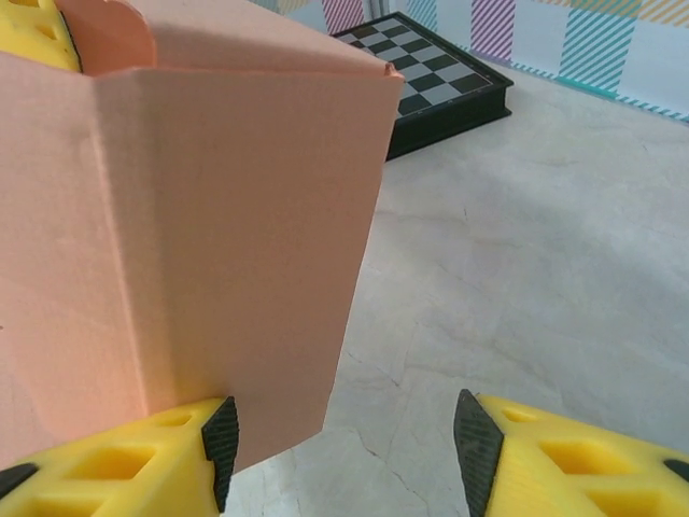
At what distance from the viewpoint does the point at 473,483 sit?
0.084m

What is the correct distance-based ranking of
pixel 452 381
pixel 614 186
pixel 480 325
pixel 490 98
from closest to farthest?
pixel 452 381
pixel 480 325
pixel 614 186
pixel 490 98

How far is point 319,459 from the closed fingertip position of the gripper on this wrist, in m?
0.235

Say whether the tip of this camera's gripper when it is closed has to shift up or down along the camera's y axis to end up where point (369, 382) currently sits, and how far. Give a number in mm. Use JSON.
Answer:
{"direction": "down", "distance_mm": 62}

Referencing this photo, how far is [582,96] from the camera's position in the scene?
52.9 cm

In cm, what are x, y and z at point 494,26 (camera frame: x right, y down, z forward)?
(23.7, -35.7, 64.0)

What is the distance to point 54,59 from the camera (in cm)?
14.2

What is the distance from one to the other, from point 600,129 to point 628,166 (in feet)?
0.234

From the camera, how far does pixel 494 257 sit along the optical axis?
38.9 cm

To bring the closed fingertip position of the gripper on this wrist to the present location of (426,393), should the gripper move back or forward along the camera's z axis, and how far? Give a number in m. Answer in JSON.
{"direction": "forward", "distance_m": 0.224}

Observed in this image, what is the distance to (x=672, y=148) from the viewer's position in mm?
435

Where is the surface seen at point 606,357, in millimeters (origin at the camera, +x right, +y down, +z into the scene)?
(195, 71, 306)

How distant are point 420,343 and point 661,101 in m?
0.424

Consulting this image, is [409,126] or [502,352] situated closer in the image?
[502,352]

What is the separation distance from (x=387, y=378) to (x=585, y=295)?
176 millimetres

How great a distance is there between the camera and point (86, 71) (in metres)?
0.148

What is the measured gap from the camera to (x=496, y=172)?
46.8 cm

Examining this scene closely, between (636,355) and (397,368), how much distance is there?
6.78 inches

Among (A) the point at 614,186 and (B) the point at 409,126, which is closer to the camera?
(A) the point at 614,186

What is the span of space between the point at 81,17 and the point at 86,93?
12.5 centimetres

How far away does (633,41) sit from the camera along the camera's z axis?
483 millimetres

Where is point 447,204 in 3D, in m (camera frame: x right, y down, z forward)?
(0.115, -0.060, 0.451)

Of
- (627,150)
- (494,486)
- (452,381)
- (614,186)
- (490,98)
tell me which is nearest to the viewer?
(494,486)

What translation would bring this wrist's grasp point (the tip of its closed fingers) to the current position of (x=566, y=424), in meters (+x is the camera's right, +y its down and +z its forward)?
(0.038, -0.006, -0.019)

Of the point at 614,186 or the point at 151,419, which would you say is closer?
the point at 151,419

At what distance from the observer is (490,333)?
339 millimetres

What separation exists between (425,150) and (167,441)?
503 mm
